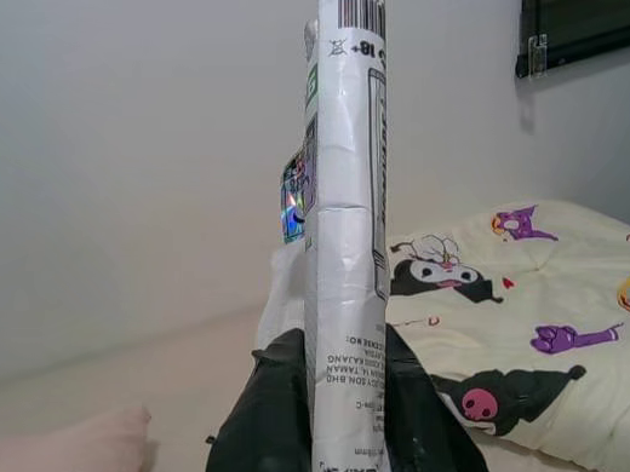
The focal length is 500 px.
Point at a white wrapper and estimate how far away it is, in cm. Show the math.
Location: (345, 297)
Opposite edges: (307, 290), (387, 290)
Size in the image = 387 - 307 = 80 px
True size ~ 1.2 cm
Depth = focal length * true size / size in the image = 500 * 1.2 / 80 = 7.5 cm
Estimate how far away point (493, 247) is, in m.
0.96
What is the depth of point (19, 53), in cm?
79.3
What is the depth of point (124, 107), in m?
0.83
